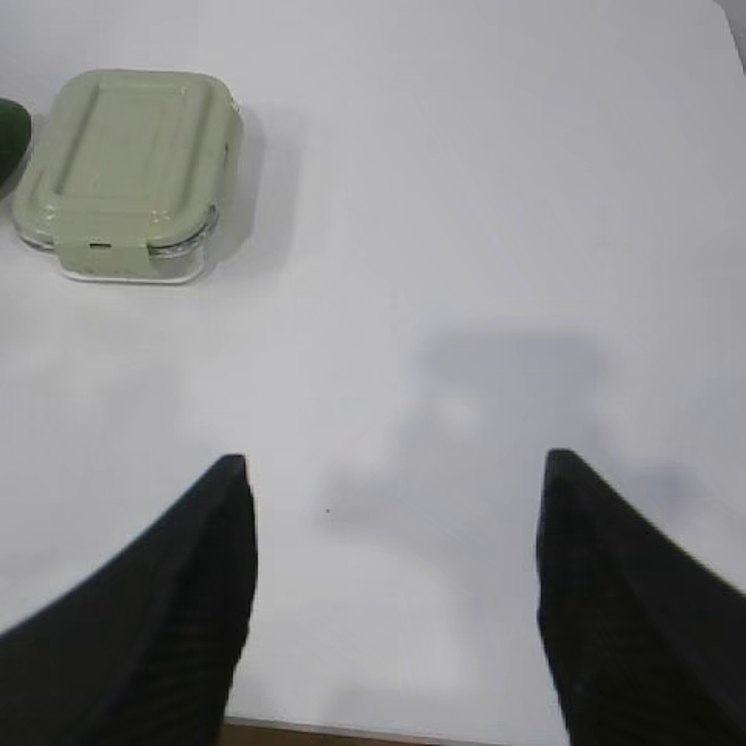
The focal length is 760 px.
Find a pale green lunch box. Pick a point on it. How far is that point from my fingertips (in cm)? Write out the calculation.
Where the fingertips would meet: at (394, 504), depth ≈ 12.1 cm
Pale green lunch box: at (126, 185), depth ≈ 39.3 cm
Ahead = object depth - fingertip depth = 39.3 - 12.1 = 27.2 cm
Right of the fingertips ≈ -14.0 cm
Down from the fingertips ≈ -10.7 cm
Distance = √(ahead² + right² + down²) = √(27.2² + (-14.0)² + (-10.7)²) = 32.4 cm
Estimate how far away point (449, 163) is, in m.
0.505
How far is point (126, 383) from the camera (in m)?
0.398
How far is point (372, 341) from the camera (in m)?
0.421
